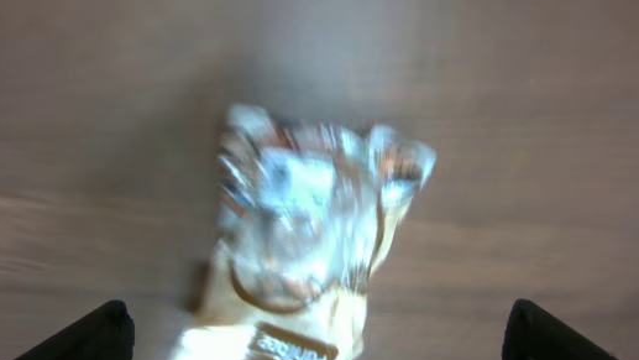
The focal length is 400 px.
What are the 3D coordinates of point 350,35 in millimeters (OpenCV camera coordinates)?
(21, -101, 284)

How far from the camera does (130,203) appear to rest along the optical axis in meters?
0.286

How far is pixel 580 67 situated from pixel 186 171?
1.005ft

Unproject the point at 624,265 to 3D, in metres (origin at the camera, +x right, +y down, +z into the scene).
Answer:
(0.266, 0.075, 0.364)

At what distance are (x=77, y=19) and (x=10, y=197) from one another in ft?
0.442

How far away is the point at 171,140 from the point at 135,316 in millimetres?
143

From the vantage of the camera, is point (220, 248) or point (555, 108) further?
point (555, 108)

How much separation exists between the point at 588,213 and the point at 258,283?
27.8cm

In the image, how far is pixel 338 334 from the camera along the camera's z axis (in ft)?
0.994

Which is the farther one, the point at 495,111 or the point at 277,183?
the point at 495,111

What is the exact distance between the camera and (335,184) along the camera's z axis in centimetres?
27.0

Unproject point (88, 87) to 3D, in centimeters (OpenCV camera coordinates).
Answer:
(-15.8, -6.3, 26.4)

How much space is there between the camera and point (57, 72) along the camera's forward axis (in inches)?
10.19

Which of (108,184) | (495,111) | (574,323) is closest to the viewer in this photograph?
(108,184)

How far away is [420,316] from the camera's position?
345 mm

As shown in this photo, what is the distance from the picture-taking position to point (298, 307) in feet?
0.980

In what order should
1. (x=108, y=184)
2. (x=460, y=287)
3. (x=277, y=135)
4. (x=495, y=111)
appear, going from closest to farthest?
(x=277, y=135) < (x=108, y=184) < (x=495, y=111) < (x=460, y=287)

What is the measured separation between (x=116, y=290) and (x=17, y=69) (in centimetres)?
17.1

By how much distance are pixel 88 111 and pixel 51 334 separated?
0.586 ft

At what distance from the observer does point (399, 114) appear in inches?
11.90

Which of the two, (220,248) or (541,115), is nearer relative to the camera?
(220,248)

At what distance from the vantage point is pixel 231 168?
0.846 ft

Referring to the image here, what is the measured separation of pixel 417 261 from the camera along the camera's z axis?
0.333m
